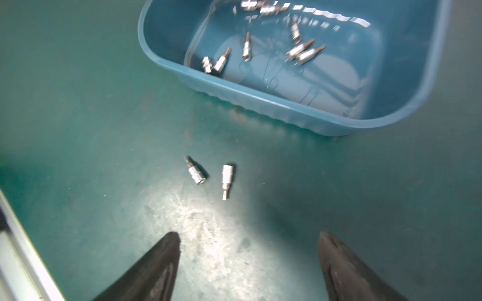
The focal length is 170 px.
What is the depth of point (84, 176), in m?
0.208
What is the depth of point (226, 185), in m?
0.182
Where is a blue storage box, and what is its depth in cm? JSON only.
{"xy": [365, 83], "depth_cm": 19.2}
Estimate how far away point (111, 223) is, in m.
0.191
